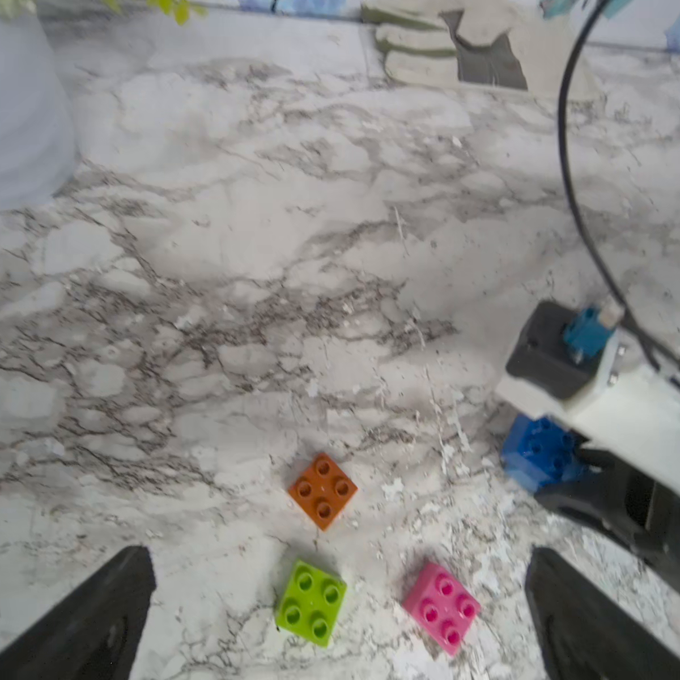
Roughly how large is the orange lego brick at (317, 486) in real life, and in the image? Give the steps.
Actual size ≈ 3.0 cm
Opposite edges: (302, 473), (342, 508)
Size in the image = √((342 - 302)² + (508 - 473)²) = 53 px
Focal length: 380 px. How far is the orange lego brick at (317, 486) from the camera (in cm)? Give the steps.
Distance = focal length × actual size / size in the image = 380 × 3.0 / 53 = 21.5 cm
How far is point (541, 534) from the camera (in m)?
0.260
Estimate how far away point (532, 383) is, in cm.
17.2
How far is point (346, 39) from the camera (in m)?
0.382
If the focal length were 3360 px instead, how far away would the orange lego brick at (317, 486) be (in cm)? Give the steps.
Distance = focal length × actual size / size in the image = 3360 × 3.0 / 53 = 190.2 cm
